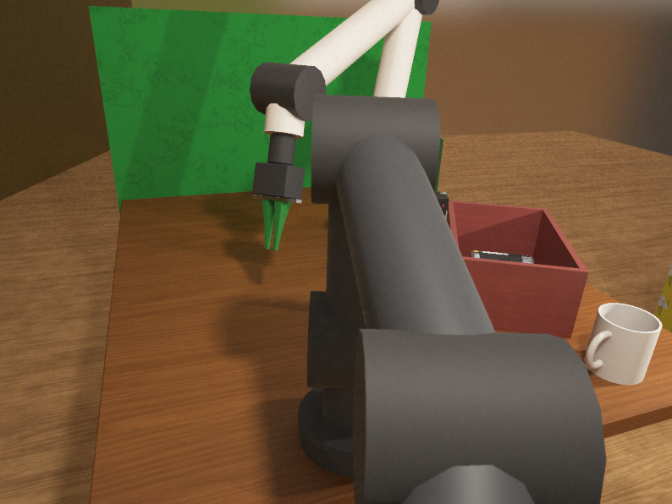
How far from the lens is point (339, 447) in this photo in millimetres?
529

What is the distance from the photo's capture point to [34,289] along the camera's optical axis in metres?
2.161

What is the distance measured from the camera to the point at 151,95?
1265 mm

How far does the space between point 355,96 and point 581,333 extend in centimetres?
59.0

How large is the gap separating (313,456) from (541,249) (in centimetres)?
66.4

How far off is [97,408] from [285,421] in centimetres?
115.5

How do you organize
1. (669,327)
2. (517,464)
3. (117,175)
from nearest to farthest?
(517,464) < (117,175) < (669,327)

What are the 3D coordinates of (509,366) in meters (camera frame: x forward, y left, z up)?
(0.249, -0.087, -0.057)

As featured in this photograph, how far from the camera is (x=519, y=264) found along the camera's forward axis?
0.767 metres

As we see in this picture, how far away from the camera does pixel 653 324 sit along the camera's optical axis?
2.302 feet

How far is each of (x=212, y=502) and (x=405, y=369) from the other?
36.0 centimetres

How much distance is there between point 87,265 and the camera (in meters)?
2.395

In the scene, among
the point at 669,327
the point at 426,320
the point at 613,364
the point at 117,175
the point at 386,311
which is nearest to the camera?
the point at 426,320

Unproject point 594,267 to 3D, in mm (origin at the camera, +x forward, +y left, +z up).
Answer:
(2573, -1337, -81)

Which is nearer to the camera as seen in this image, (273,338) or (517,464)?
(517,464)

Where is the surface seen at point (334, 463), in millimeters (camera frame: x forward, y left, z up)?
(529, 1, -225)

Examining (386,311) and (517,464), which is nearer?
(517,464)

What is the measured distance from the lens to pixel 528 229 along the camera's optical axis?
1.034 m

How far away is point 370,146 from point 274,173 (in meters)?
0.391

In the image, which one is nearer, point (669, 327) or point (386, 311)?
point (386, 311)

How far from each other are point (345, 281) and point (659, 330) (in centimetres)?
47.1

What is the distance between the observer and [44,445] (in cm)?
137.6

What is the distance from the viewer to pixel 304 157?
4.813 ft
